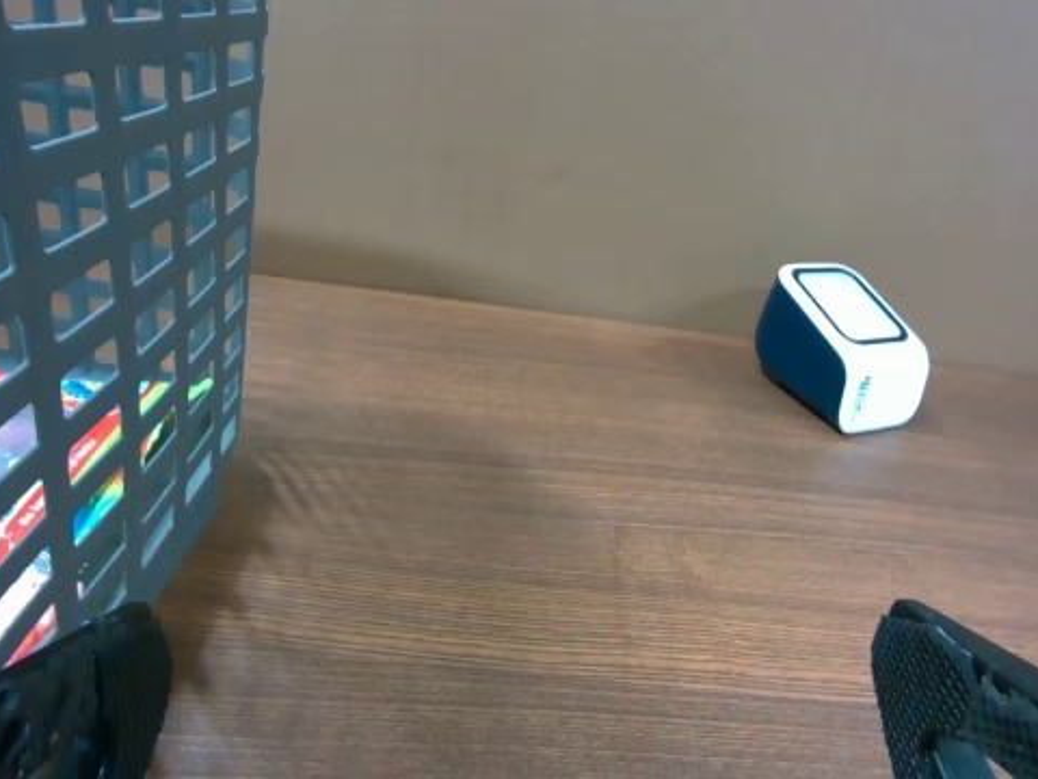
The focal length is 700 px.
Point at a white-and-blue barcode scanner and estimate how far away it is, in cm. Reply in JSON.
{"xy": [842, 353], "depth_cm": 49.2}
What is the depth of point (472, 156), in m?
0.57
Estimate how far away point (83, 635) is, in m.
0.08
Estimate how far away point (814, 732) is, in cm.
29.1
